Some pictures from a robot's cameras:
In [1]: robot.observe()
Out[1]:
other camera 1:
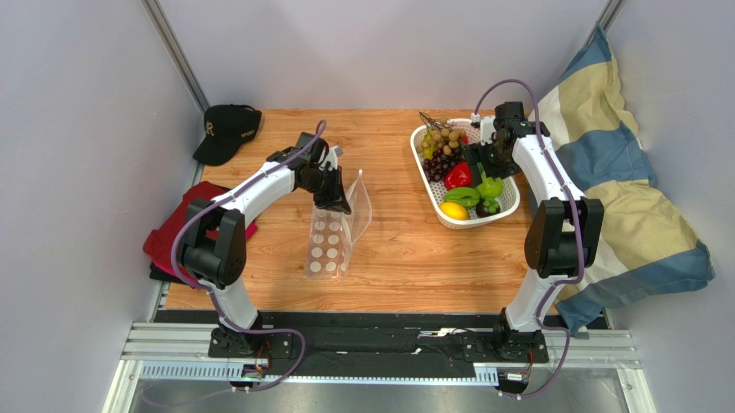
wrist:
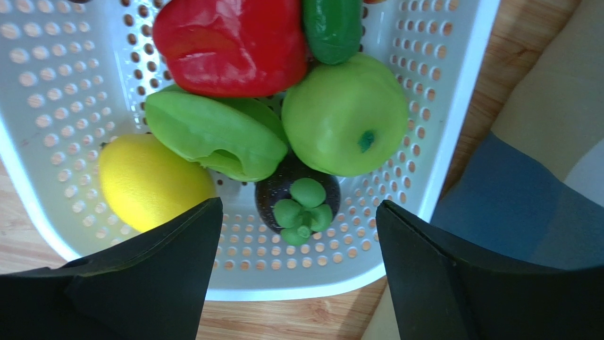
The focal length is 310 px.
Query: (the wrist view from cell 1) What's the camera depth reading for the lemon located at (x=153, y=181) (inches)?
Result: ~7.7 in
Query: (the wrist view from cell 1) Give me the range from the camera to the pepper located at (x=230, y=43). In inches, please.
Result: ~6.2 in
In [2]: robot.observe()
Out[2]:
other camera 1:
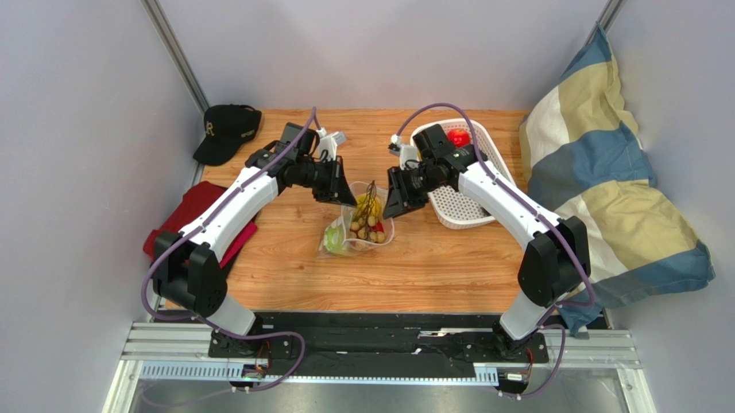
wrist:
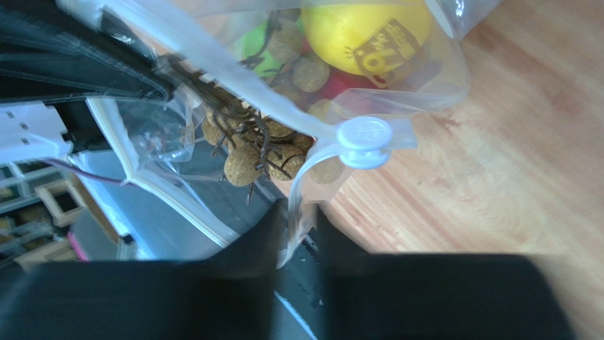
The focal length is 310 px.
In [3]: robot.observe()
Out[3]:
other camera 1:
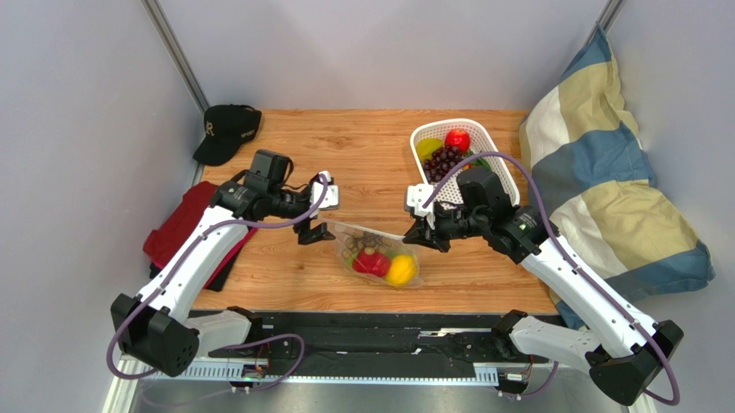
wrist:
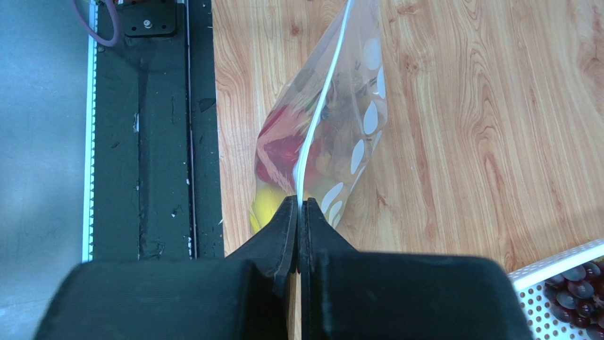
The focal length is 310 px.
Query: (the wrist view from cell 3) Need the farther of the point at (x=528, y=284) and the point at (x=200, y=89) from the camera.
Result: The point at (x=200, y=89)
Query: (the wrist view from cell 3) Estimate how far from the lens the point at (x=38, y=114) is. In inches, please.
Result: ~15.4 in
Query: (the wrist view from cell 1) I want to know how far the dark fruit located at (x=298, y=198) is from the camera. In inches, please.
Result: ~8.1 in
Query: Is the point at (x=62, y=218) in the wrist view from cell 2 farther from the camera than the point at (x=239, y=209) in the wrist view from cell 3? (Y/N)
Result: Y
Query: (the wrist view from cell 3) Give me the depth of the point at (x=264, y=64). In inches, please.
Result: ~16.6 in
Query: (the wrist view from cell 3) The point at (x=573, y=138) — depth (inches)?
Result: ~16.5 in
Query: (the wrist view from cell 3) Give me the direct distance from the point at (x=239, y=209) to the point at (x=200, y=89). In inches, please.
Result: ~6.9 in
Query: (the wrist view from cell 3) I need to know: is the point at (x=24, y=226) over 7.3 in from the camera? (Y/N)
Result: Y
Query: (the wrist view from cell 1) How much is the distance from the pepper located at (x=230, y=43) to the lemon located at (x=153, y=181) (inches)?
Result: ~4.0 in
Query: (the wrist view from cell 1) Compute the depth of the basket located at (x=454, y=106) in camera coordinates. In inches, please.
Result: ~6.2 in
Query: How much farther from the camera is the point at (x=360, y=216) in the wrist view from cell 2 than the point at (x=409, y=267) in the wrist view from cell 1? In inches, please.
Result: 9.3 in
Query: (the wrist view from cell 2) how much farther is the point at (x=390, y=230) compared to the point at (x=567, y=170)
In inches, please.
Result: ~4.2 in
